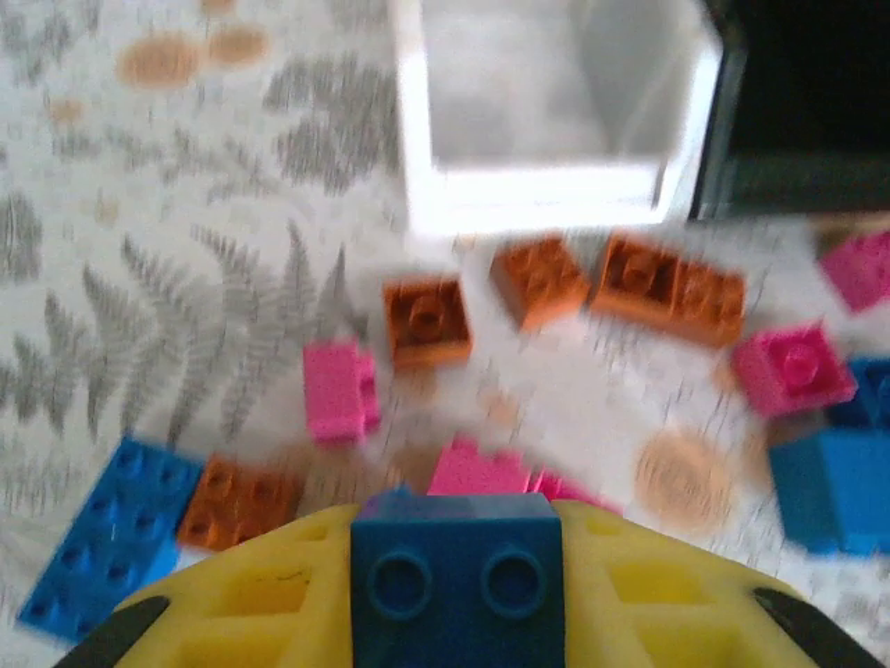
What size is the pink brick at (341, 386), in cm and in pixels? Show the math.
Actual size ≈ 3.4 cm
Edge pixels: (338, 344), (345, 438)
Size in the image = sqrt((345 - 338)^2 + (438 - 344)^2) = 94 px
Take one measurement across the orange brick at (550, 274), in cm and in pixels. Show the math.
Actual size ≈ 3.4 cm
Edge pixels: (504, 300), (575, 261)
Size in the image = sqrt((575 - 504)^2 + (300 - 261)^2) = 81 px
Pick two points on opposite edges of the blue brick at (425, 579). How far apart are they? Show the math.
Actual size ≈ 2.7 cm
Edge pixels: (352, 579), (562, 579)
Size in the image = 562 - 352 = 210 px
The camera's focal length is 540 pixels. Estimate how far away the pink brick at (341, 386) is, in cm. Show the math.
Distance from the camera = focal length * actual size / size in the image = 540 * 3.4 / 94 = 19.5 cm
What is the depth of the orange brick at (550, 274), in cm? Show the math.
Distance from the camera = focal length * actual size / size in the image = 540 * 3.4 / 81 = 22.7 cm
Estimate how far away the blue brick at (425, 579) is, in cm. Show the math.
Distance from the camera = focal length * actual size / size in the image = 540 * 2.7 / 210 = 6.9 cm
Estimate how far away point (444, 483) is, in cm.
18.0
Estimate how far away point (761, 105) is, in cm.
29.9
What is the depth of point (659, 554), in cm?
7.1
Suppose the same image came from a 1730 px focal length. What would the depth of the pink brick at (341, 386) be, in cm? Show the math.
Distance from the camera = focal length * actual size / size in the image = 1730 * 3.4 / 94 = 62.6 cm
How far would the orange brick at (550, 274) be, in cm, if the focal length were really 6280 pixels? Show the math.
Distance from the camera = focal length * actual size / size in the image = 6280 * 3.4 / 81 = 263.6 cm
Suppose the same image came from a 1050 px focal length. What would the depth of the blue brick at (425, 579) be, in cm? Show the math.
Distance from the camera = focal length * actual size / size in the image = 1050 * 2.7 / 210 = 13.5 cm
